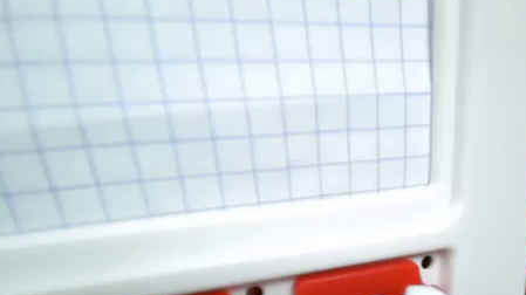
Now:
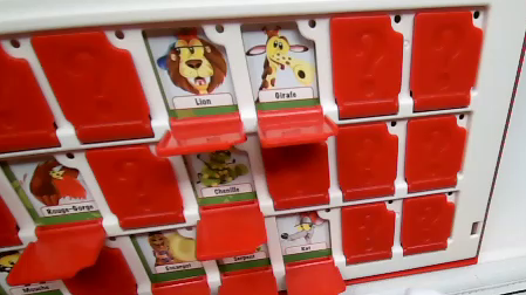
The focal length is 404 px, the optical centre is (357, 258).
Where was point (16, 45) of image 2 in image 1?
out of view
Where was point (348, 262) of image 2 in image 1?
out of view
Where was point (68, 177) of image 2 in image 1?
out of view
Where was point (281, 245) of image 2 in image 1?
out of view
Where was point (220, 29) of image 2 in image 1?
out of view
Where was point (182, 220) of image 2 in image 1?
out of view
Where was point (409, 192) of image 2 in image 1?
out of view
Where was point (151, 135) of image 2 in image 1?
out of view
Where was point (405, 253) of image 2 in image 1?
out of view
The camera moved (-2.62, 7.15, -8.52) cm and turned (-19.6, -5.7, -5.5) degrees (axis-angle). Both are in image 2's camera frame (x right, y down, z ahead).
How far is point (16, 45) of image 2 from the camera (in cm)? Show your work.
Same point in image 1: out of view, so can't triangulate
Depth by eye ≈ 12.5 cm
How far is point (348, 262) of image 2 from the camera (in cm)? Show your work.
Same point in image 1: out of view, so can't triangulate
Depth by eye ≈ 21.6 cm
